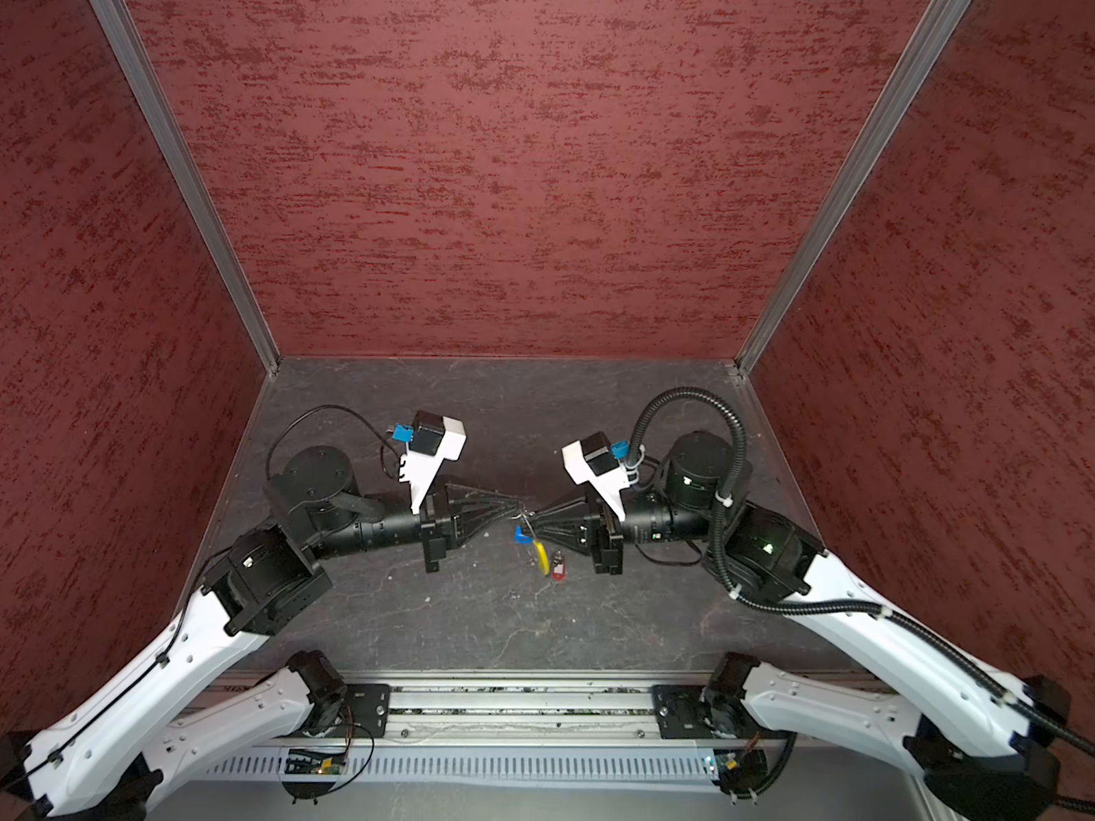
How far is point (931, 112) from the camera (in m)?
0.762
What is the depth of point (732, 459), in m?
0.462
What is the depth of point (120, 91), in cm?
76.5
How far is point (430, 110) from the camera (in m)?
0.819
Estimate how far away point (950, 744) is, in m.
0.423
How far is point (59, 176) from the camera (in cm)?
64.7
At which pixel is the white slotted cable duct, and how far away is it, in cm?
(365, 767), 69.8 cm
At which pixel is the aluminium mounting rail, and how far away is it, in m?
(422, 713), 0.767 m
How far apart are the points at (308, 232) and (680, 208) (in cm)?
73.9
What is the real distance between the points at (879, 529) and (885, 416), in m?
0.193
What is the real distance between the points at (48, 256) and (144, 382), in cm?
23.4
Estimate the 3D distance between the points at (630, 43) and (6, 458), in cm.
100.4
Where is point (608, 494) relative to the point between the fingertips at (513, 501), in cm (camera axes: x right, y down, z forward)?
9.4, -1.2, -2.3
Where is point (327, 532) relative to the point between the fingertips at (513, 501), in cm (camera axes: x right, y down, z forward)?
-16.9, 1.2, -7.9
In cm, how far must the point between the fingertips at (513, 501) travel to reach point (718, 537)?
20.4
